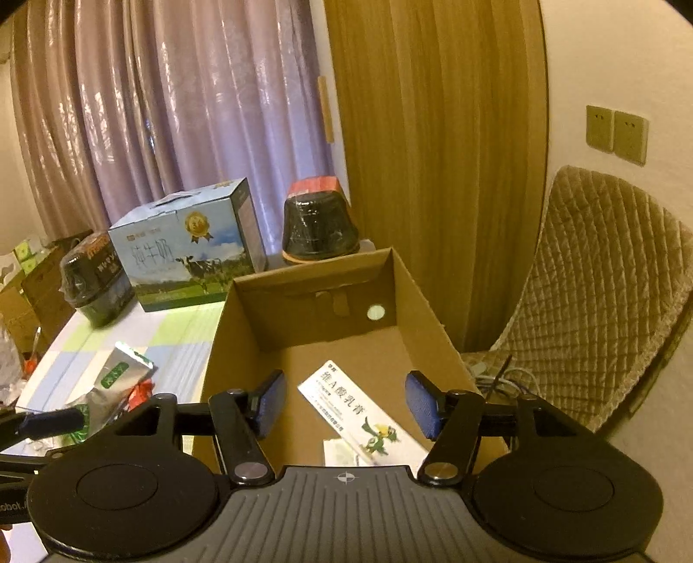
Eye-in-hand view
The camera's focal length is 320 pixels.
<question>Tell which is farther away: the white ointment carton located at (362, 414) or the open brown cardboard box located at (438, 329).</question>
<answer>The white ointment carton.</answer>
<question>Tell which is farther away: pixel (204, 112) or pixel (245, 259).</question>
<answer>Pixel (204, 112).</answer>
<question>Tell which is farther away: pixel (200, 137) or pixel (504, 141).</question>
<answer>Pixel (200, 137).</answer>
